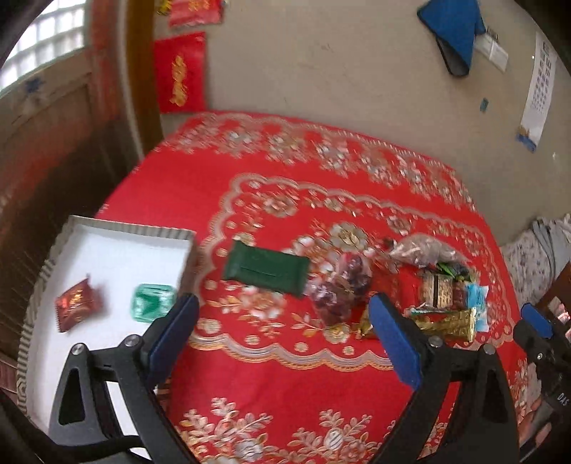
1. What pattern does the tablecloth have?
It has gold and pale flowers with scalloped borders on a red background.
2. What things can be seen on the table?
A white tray, several small packets and a red tablecloth
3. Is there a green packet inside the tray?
Yes, there is.
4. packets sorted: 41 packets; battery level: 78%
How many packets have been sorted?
41 packets
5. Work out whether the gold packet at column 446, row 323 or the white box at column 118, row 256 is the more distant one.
I think the white box.
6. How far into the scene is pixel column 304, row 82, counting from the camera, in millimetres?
The depth is 474 mm.
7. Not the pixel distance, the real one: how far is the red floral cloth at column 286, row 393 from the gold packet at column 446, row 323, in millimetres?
approx 194 mm
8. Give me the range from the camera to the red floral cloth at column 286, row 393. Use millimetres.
169 mm.
